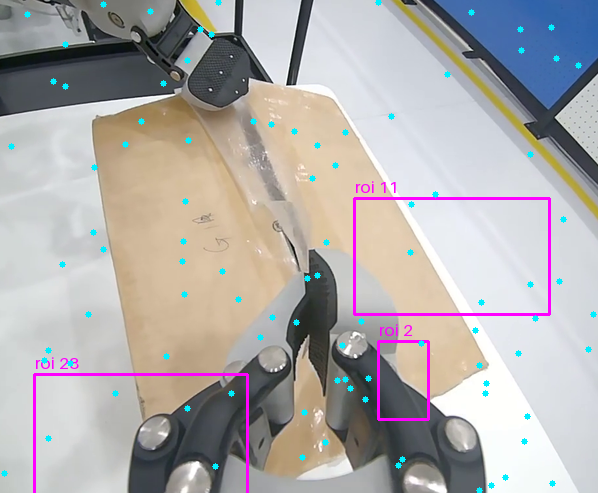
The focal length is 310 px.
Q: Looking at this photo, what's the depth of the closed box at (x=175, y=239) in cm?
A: 23.1 cm
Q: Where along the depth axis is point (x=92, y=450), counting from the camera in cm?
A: 29.5 cm
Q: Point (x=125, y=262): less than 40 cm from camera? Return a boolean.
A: true
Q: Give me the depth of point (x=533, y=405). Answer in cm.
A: 102.9 cm
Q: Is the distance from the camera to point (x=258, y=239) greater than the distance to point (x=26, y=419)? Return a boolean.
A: false
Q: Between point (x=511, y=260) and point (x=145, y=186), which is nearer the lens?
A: point (x=145, y=186)
